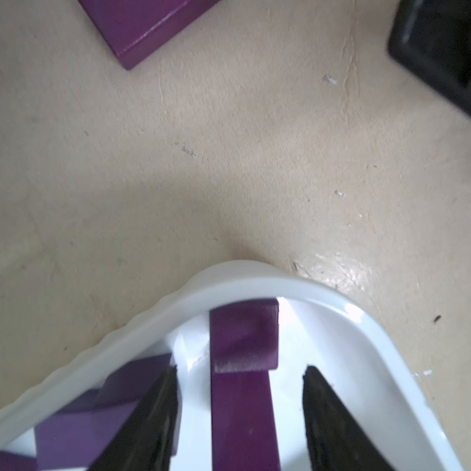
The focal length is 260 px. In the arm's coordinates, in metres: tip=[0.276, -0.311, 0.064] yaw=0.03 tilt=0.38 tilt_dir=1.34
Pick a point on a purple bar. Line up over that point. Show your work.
Purple bar: pixel (137, 25)
Going straight down, the gripper lands at: (233, 319)
Offset right in the picture ≈ -0.038 m
Offset up in the picture ≈ 0.124 m
Picture right, in the arm's axes = (cos(yaw), sin(yaw)) = (cos(0.03), sin(0.03)) = (1.000, 0.030)
Picture up, in the arm's axes = (-sin(yaw), cos(yaw)) = (-0.030, 1.000)
Move = offset right × picture right + offset up × picture up = -0.038 × (1.000, 0.030) + 0.124 × (-0.030, 1.000) = (-0.042, 0.123) m
Target = tip + move = (0.276, -0.311) + (-0.042, 0.123) = (0.234, -0.188) m
Length of the move = √((-0.042)² + 0.123²) = 0.130 m
Already lined up (within 0.02 m)? 0.130 ≥ 0.02, so no
